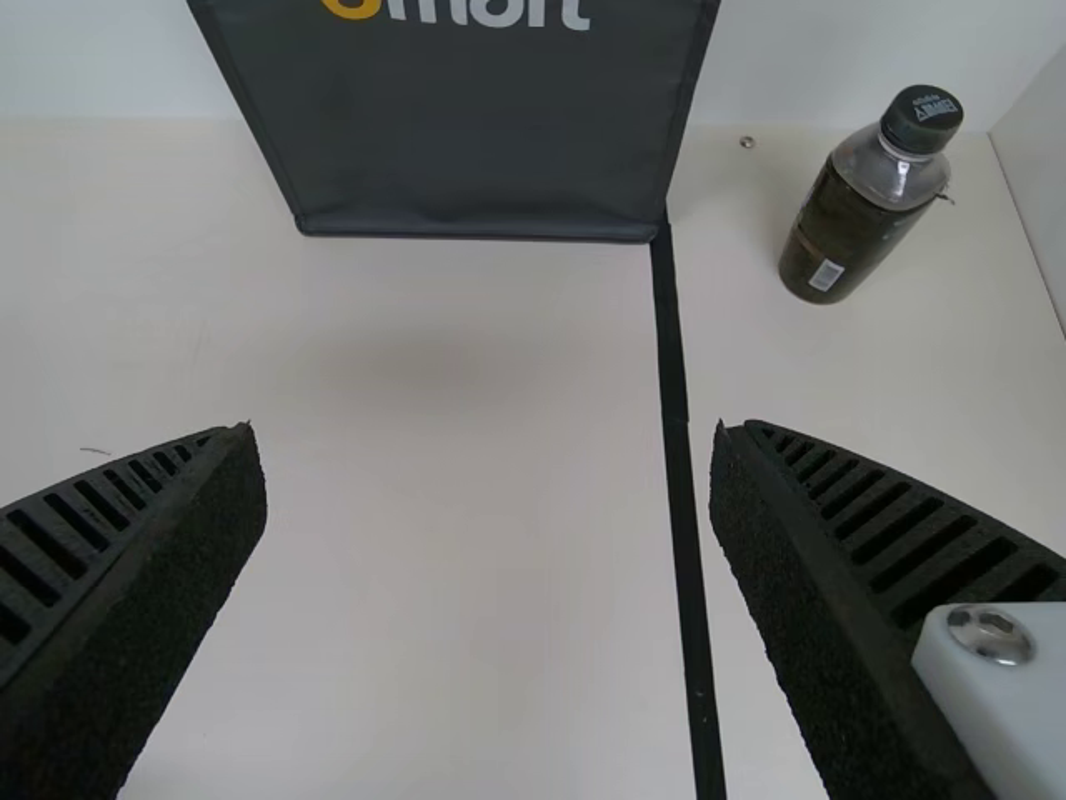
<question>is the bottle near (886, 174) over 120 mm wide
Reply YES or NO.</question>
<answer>NO</answer>
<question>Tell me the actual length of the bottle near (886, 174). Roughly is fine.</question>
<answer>Roughly 166 mm</answer>
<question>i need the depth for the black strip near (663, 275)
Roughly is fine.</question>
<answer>Roughly 524 mm</answer>
